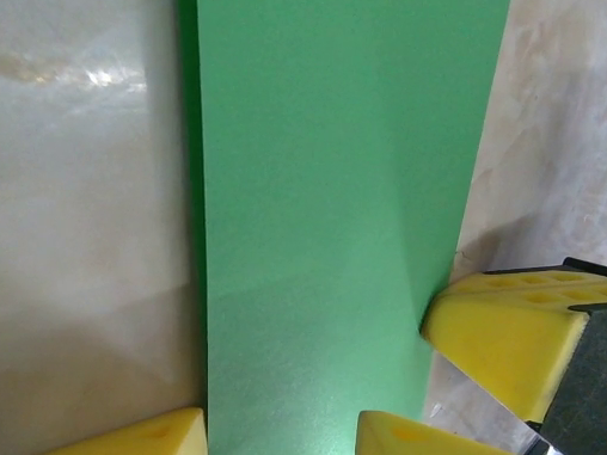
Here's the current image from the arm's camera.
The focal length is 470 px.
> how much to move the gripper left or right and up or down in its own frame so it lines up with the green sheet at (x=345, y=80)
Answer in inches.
0.5in right, then 2.5in up
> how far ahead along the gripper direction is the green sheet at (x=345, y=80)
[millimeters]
25mm
